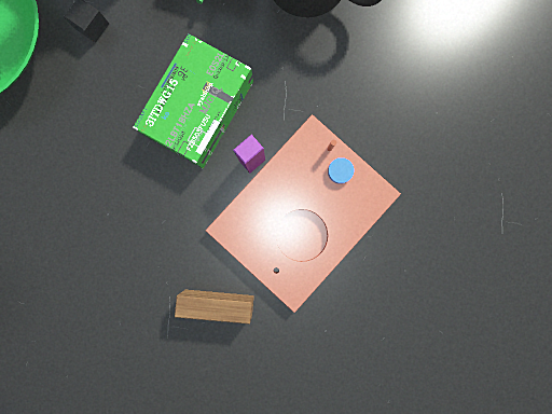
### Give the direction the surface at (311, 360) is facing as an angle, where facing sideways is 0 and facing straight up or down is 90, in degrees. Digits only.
90

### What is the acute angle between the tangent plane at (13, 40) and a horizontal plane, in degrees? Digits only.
0

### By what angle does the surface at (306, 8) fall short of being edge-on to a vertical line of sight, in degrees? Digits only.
0

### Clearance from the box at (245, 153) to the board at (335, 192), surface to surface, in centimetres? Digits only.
0.4

